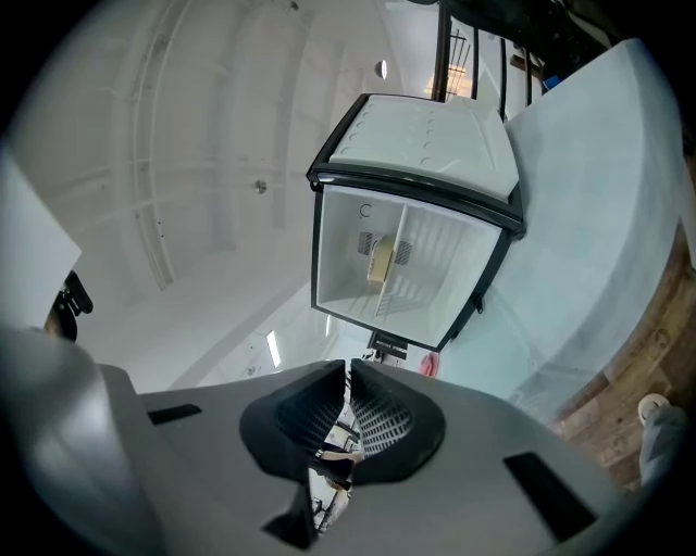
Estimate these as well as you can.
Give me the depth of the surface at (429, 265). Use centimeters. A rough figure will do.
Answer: 55
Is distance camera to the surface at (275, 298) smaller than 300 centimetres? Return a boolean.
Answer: True
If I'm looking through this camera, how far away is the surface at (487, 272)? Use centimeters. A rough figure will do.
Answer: 31
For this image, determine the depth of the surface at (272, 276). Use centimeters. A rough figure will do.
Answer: 204
